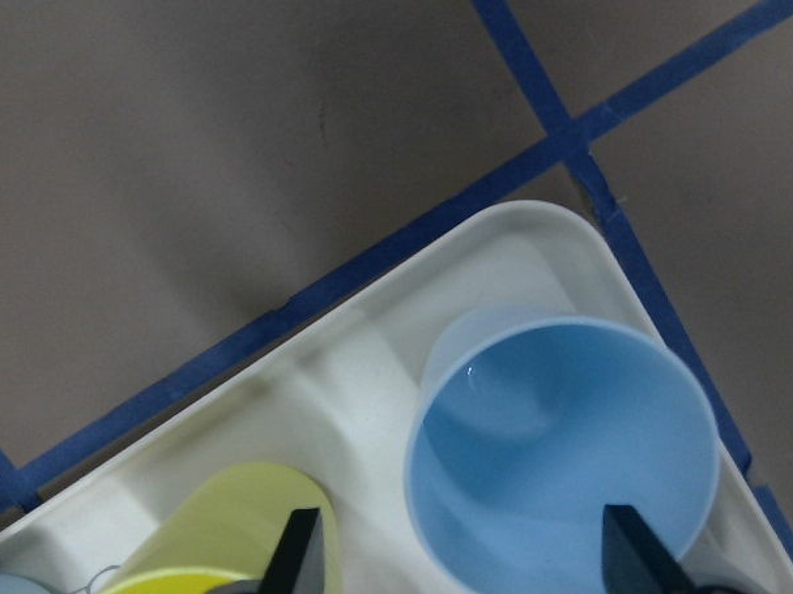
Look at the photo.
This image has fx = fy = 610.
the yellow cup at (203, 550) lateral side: Left
